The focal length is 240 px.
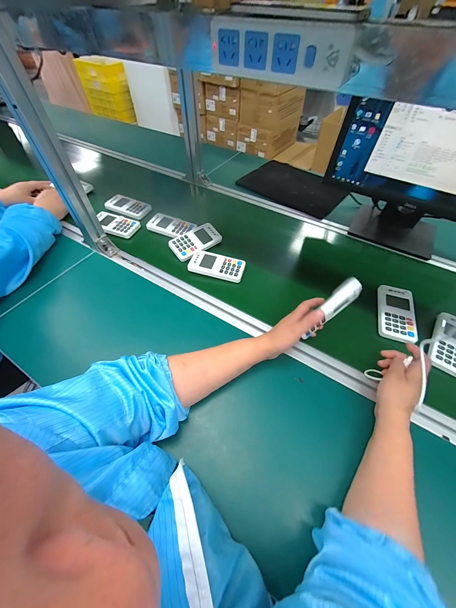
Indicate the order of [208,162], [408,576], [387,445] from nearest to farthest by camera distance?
[408,576] < [387,445] < [208,162]

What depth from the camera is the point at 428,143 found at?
547 mm

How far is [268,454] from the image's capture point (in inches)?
14.66

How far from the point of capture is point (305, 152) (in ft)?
6.845

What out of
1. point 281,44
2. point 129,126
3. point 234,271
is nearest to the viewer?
point 281,44

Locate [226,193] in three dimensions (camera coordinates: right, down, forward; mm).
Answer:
(-7, -409, 871)

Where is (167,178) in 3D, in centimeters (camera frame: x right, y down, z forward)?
(-24.4, -50.6, 95.0)

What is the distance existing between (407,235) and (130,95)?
2.625 m

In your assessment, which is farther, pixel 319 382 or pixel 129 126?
pixel 129 126

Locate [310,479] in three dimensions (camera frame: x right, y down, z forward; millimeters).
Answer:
(123, 262, 352)

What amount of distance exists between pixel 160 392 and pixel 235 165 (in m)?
1.020

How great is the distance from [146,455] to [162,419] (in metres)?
0.061

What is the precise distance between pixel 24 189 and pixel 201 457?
3.115 feet

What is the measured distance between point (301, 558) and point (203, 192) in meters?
0.982

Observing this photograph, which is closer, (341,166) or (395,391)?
(395,391)

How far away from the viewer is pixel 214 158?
101.0cm

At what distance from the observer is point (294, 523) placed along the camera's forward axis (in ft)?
1.055

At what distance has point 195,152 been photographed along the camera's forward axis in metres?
0.910

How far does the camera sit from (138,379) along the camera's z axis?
0.341m

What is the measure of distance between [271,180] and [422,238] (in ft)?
1.805

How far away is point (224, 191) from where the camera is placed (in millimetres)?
877

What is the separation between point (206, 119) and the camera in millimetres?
2043
